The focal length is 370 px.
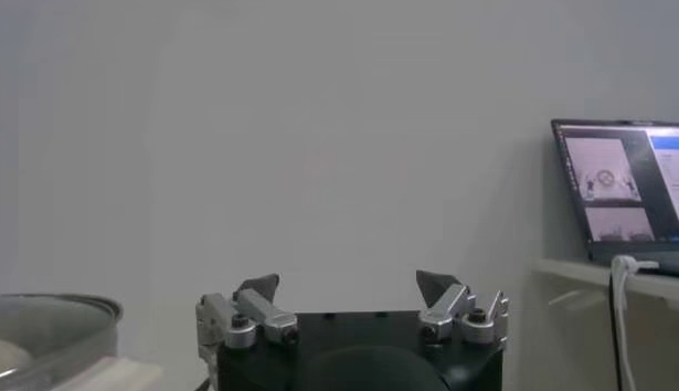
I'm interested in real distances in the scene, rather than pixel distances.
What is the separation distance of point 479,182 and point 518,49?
0.828 ft

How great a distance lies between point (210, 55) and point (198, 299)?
0.40 meters

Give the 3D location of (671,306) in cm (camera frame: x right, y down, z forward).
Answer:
(44.6, 14.9, 48.1)

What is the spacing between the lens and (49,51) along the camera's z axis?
1.869 feet

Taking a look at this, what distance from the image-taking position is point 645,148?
25.23 inches

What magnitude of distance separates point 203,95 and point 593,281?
0.64m

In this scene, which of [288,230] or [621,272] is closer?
[621,272]

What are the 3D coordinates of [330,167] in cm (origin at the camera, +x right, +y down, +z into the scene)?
(-1.5, -4.7, 61.4)

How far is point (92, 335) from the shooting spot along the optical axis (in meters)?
0.25

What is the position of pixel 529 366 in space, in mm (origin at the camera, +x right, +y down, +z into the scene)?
(338, 303, 637)

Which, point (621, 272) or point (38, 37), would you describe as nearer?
point (621, 272)

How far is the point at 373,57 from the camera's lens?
625 millimetres

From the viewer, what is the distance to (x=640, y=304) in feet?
1.64

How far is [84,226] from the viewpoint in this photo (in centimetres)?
57.5

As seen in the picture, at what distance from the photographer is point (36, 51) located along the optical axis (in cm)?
56.7

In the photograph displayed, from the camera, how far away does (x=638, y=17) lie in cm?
68.0

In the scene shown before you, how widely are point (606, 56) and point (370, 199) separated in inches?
20.34

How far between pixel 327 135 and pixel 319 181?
7.9 cm

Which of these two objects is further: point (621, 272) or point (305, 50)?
point (305, 50)

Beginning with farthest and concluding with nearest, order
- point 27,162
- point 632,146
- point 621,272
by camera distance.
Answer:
point 632,146 > point 27,162 > point 621,272

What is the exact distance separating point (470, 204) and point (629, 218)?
0.25 meters

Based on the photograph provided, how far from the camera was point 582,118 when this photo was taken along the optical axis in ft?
2.19

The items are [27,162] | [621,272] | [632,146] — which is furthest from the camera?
[632,146]
